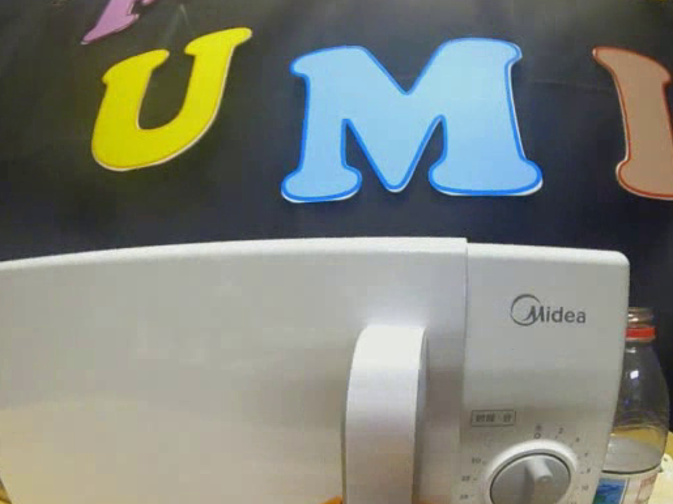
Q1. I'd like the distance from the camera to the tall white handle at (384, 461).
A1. The tall white handle at (384, 461) sits about 0.103 m away.

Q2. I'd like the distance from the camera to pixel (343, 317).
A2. Pixel (343, 317) sits about 0.142 m away.

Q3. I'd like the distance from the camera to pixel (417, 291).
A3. Pixel (417, 291) sits about 0.140 m away.

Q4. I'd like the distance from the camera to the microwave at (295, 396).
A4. The microwave at (295, 396) sits about 0.142 m away.

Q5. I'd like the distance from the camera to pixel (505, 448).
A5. Pixel (505, 448) sits about 0.150 m away.

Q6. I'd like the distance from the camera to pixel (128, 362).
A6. Pixel (128, 362) sits about 0.160 m away.

